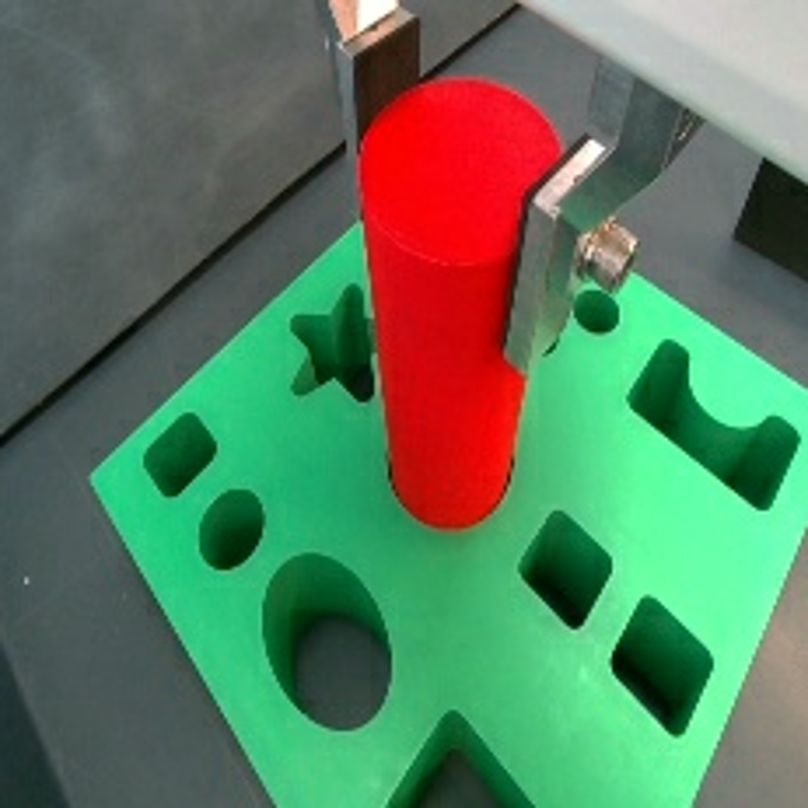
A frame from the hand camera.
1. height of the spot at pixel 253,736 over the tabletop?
4.9 cm
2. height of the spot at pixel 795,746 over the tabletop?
0.0 cm
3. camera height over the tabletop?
24.7 cm
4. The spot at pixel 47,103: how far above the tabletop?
8.9 cm
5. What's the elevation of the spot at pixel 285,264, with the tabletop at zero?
0.0 cm
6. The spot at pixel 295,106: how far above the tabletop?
3.4 cm
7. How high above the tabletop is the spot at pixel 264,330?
5.1 cm
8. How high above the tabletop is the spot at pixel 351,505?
4.9 cm
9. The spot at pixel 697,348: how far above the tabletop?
5.0 cm
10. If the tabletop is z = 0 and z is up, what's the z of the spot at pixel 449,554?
4.9 cm
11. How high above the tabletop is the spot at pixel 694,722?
4.9 cm
